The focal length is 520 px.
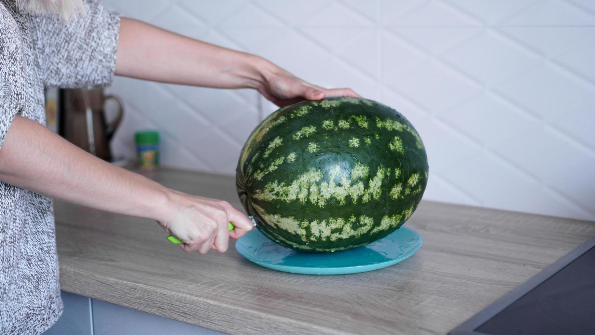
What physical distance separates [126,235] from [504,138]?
37.1 inches

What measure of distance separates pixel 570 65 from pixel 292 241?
2.52 feet

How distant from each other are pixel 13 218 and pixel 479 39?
108 centimetres

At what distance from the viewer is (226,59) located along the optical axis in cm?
116

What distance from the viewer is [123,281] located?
0.92m

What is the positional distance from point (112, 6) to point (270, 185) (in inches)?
54.7

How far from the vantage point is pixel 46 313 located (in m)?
0.92

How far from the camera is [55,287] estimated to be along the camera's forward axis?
0.95 m

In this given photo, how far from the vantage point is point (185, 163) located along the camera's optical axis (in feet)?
6.23

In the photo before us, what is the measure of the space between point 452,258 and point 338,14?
79cm

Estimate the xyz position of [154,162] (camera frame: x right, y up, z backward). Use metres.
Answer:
(-0.52, 0.02, -1.88)

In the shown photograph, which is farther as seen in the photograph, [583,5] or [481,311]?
[583,5]

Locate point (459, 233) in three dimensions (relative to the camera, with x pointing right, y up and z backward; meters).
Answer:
(0.36, -0.14, -1.14)

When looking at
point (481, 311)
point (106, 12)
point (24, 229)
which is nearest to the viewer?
point (481, 311)

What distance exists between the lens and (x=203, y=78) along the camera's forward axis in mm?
1181

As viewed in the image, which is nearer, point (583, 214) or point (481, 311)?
point (481, 311)

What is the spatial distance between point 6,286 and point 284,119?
533mm

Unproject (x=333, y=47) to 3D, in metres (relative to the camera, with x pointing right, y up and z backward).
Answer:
(0.10, 0.35, -1.49)

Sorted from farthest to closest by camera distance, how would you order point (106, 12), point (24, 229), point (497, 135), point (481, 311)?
point (497, 135) → point (106, 12) → point (24, 229) → point (481, 311)

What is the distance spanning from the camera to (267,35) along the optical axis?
1.61m

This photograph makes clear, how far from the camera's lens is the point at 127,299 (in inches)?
36.0

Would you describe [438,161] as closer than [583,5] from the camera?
No

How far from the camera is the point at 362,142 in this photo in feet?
2.84
